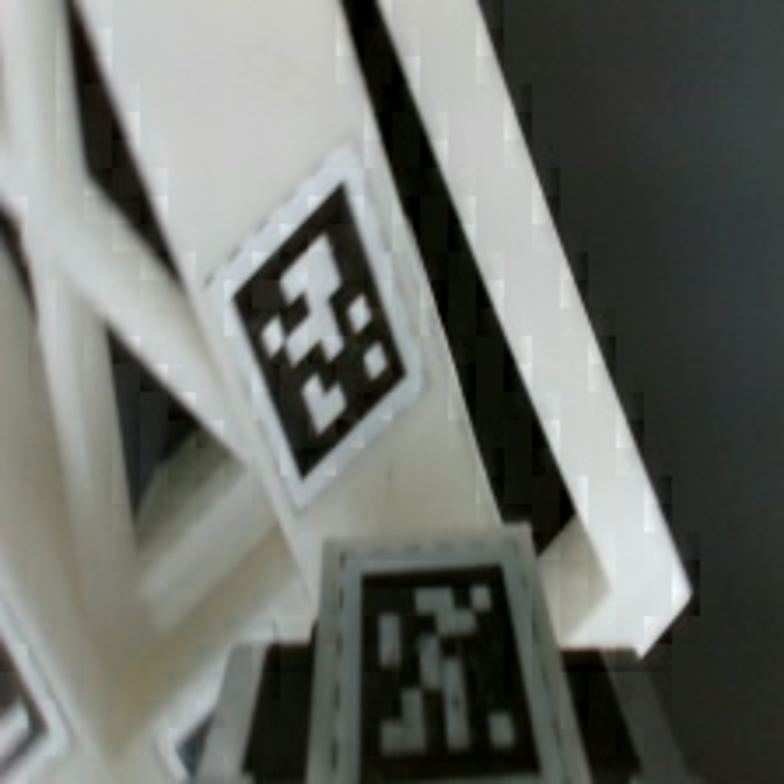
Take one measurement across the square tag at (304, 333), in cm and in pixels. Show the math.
Real span ~ 2.8 cm
Edges: (238, 356), (400, 302)
Apparent span = sqrt((400 - 238)**2 + (356 - 302)**2) = 171 px
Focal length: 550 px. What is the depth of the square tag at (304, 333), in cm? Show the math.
Distance from the camera = focal length * real span / apparent span = 550 * 2.8 / 171 = 9.0 cm
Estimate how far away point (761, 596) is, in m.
0.22
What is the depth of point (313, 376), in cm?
9.4
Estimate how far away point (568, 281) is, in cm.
15.8
